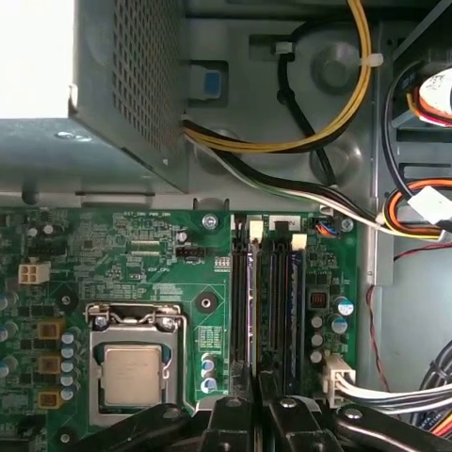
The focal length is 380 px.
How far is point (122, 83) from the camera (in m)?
0.083
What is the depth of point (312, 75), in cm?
20.8
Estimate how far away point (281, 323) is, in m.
0.187
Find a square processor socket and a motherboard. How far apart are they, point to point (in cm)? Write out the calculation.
Square processor socket: at (130, 381), depth ≈ 19.4 cm
Motherboard: at (77, 319), depth ≈ 19.8 cm
Gap in the image plane ≈ 4.3 cm
Depth gap = 19.8 - 19.4 = 0.4 cm
Total distance = sqrt(gap in the image plane^2 + depth gap^2) = sqrt(4.3^2 + 0.4^2) = 4.3 cm
